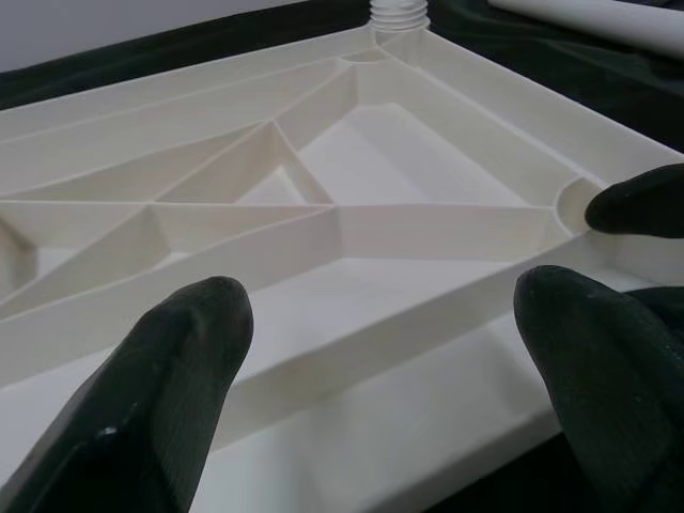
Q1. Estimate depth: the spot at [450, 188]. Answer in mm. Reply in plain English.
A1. 239 mm from the camera.

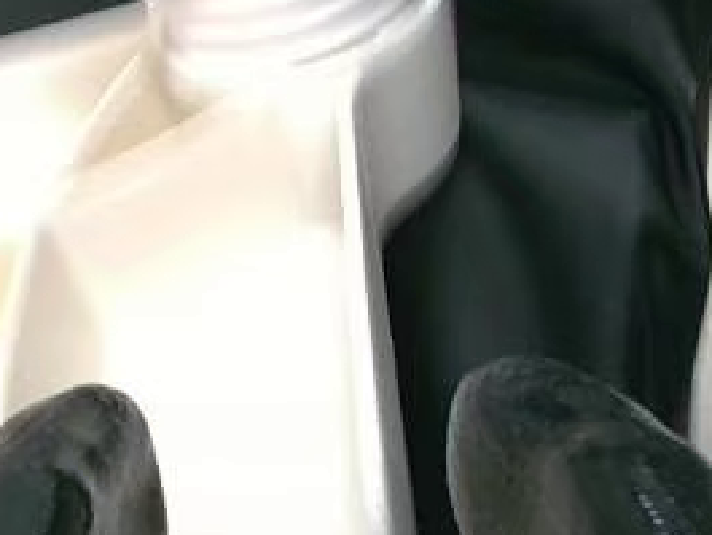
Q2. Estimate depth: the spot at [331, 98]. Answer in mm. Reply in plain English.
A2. 194 mm from the camera.

